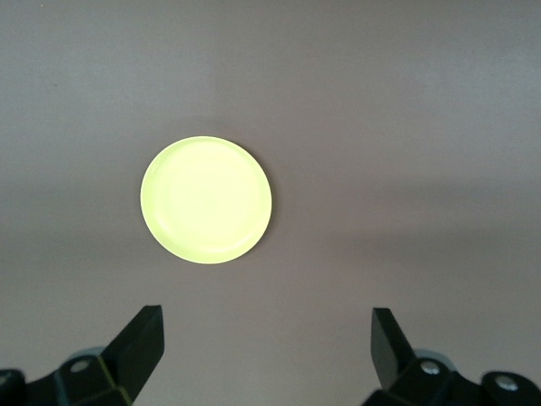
* **left or right from the fingertips to the yellow plate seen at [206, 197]:** left
* **camera range to the yellow plate:** 514 millimetres
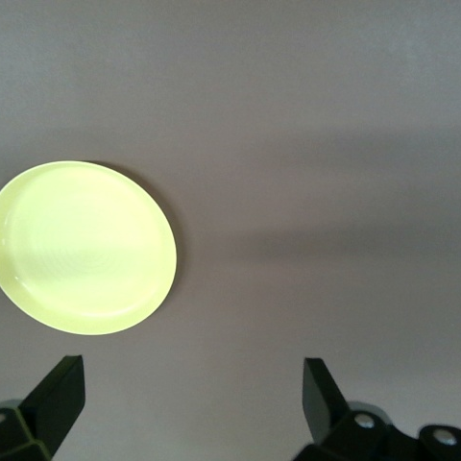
* **left or right from the fingertips to the yellow plate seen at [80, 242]:** left
* **camera range to the yellow plate:** 375 millimetres
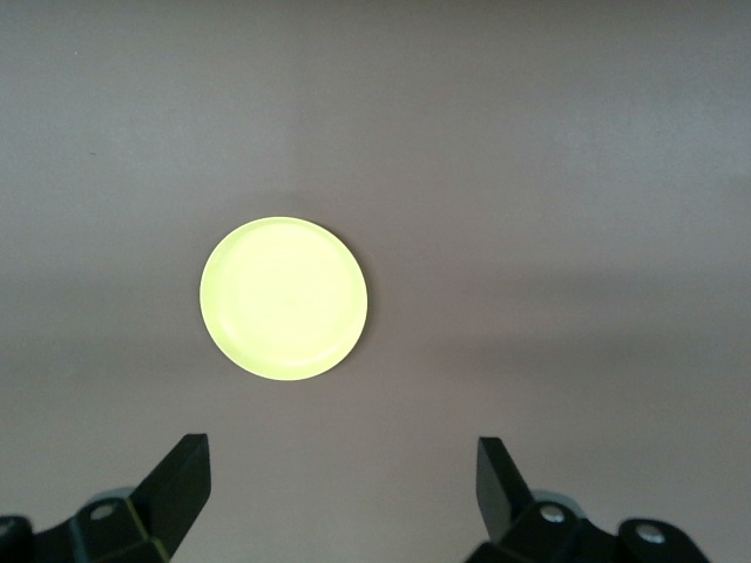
* **left or right from the fingertips to the yellow plate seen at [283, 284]:** left
* **camera range to the yellow plate:** 512 millimetres
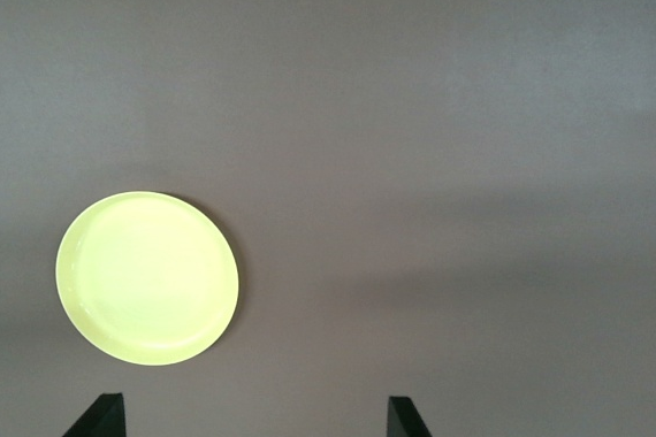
* **left or right from the fingertips to the yellow plate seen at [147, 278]:** left
* **camera range to the yellow plate:** 465 millimetres
